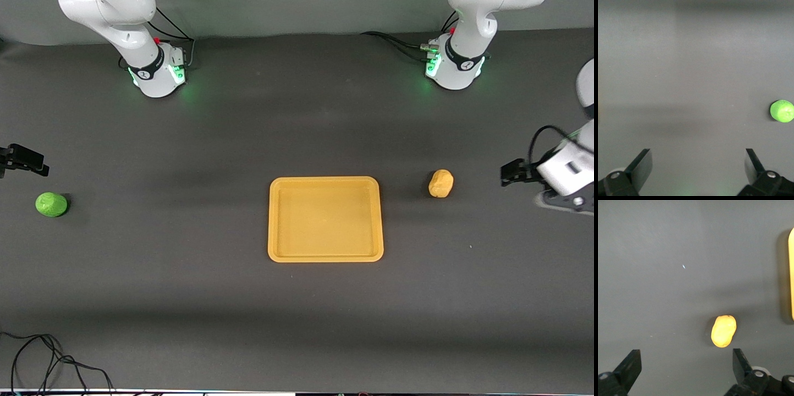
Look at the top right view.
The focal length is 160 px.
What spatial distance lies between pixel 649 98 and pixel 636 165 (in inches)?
18.99

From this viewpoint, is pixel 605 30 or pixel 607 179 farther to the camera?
pixel 605 30

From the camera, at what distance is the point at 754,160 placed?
121 mm

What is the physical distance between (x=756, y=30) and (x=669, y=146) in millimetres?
522

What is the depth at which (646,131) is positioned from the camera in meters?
0.616

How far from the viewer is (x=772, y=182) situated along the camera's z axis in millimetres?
93

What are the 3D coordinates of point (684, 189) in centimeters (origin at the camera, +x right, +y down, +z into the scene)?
(-4.9, 38.3, 66.1)

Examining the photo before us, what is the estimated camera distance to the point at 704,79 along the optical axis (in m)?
0.555

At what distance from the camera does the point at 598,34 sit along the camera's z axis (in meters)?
0.553

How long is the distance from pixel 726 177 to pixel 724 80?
39.4cm

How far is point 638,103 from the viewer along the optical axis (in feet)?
1.950

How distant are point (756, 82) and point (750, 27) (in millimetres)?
183

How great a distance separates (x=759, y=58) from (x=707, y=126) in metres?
0.306

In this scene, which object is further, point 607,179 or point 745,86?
point 745,86

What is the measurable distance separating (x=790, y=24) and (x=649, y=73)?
500 mm

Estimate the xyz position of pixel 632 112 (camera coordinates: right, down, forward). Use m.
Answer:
(-0.238, 0.054, 0.604)

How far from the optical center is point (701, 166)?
0.631 m

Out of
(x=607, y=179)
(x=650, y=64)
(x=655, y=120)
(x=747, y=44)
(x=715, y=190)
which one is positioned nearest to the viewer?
(x=607, y=179)

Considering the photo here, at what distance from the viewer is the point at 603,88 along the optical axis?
1.945 feet

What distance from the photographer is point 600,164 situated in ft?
2.181

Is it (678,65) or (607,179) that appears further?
(678,65)

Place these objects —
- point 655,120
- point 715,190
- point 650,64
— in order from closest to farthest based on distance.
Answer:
point 650,64 → point 655,120 → point 715,190

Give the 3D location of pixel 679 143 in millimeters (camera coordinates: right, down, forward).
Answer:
(-62, 177, 616)
